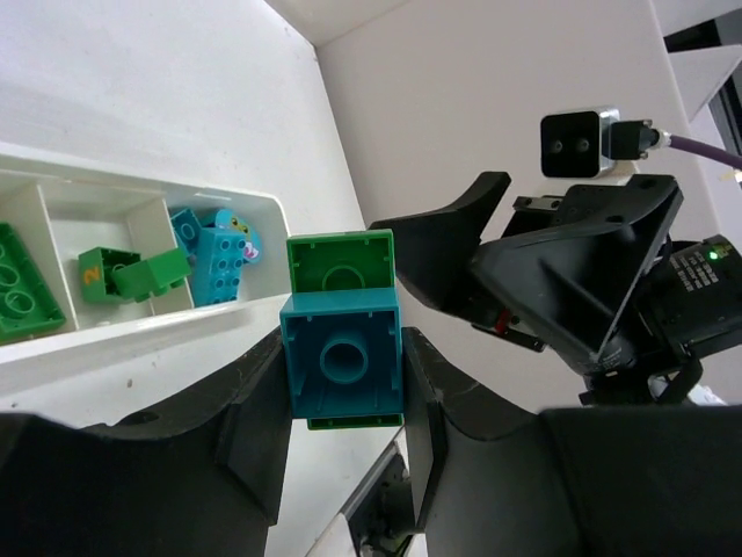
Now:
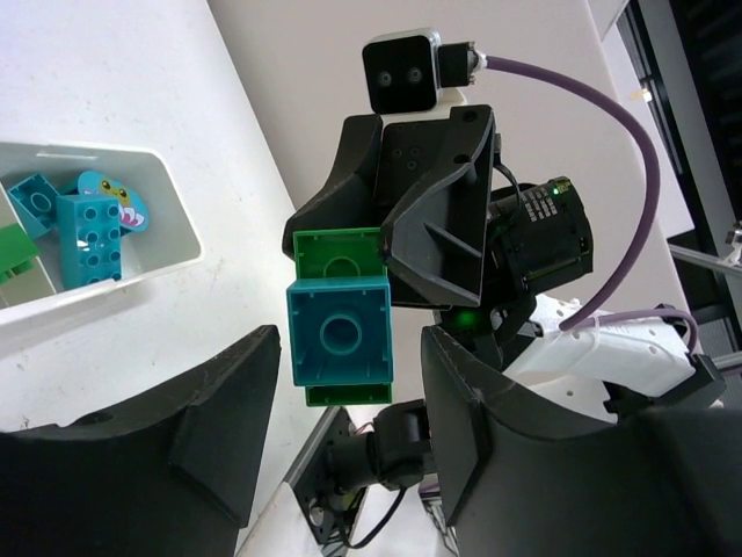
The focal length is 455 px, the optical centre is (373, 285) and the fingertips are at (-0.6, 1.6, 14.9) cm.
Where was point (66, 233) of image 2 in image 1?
[202, 259]
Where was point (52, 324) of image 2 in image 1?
[181, 333]
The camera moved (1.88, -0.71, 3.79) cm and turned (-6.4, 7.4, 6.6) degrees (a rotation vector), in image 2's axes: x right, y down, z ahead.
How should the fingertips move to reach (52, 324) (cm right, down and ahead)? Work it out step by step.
Same point in image 1: (181, 333)
Lens distortion: small
Without the rotation = (181, 333) rotated by (6.4, -7.4, -6.6) degrees = (114, 310)
Parallax in x = 114 - 52 = 62 px
Pixels from centre = 114 - 373 = -259 px
Depth = (focal length · move right - pixels from centre · move ahead) / parallax = (455 · 1.88 - (-259) · 3.79) / 62 = (855.4 - (-981.61)) / 62 = 1837.01 / 62 = 29.6 cm
Right of the camera ≈ -21.1 cm
Down from the camera ≈ 2.6 cm
Offset = (right, down, depth) - fingertips = (-21.1, 2.6, 29.6) - (-0.6, 1.6, 14.9) = (-20.5, 1.0, 14.7) cm
Would the fingertips close on that exact spot? no
